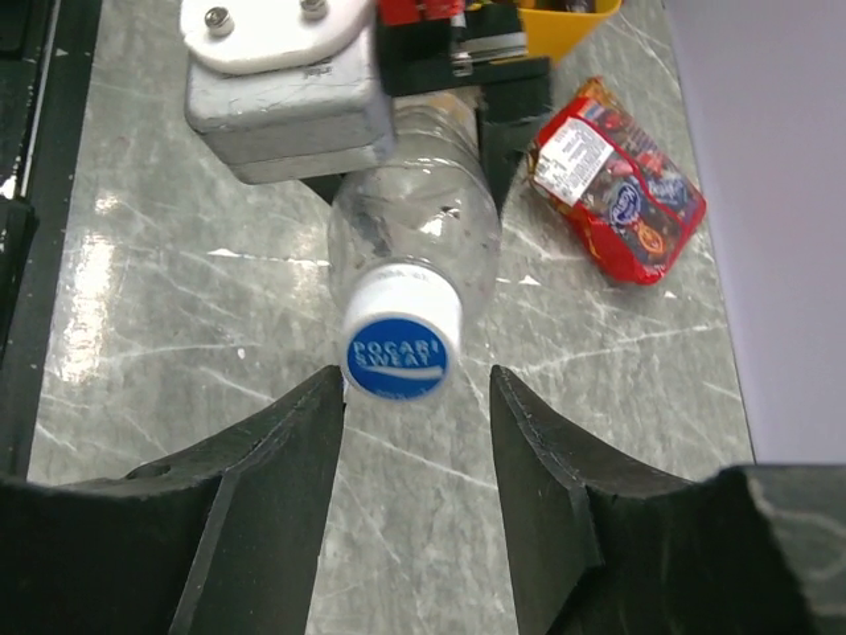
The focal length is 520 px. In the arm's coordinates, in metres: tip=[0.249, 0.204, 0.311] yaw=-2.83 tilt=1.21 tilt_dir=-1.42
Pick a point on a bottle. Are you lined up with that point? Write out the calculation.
Bottle: pixel (415, 230)
Going straight down, the gripper lands at: (414, 379)
Offset right in the image ≈ -0.008 m
Offset up in the image ≈ 0.035 m
Image right, in the arm's axes = (cos(yaw), sin(yaw)) = (cos(-2.83), sin(-2.83)) = (-0.952, -0.307)
Image up, in the arm's axes = (-sin(yaw), cos(yaw)) = (0.307, -0.952)
Move = offset right × image right + offset up × image up = -0.008 × (-0.952, -0.307) + 0.035 × (0.307, -0.952) = (0.018, -0.031) m
Target = tip + move = (0.249, 0.204) + (0.018, -0.031) = (0.267, 0.173) m
Length of the move = √(0.018² + (-0.031)²) = 0.036 m
Lined up (within 0.02 m)? 0.036 ≥ 0.02, so no
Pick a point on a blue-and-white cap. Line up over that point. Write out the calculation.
Blue-and-white cap: pixel (401, 331)
Going straight down, the gripper lands at: (414, 379)
Offset right in the image ≈ -0.014 m
Offset up in the image ≈ 0.005 m
Image right, in the arm's axes = (cos(yaw), sin(yaw)) = (cos(-2.83), sin(-2.83)) = (-0.952, -0.307)
Image up, in the arm's axes = (-sin(yaw), cos(yaw)) = (0.307, -0.952)
Move = offset right × image right + offset up × image up = -0.014 × (-0.952, -0.307) + 0.005 × (0.307, -0.952) = (0.015, 0.000) m
Target = tip + move = (0.249, 0.204) + (0.015, 0.000) = (0.264, 0.204) m
Length of the move = √(0.015² + 0.000²) = 0.015 m
Lined up before moving (within 0.02 m)? 0.015 < 0.02, so yes
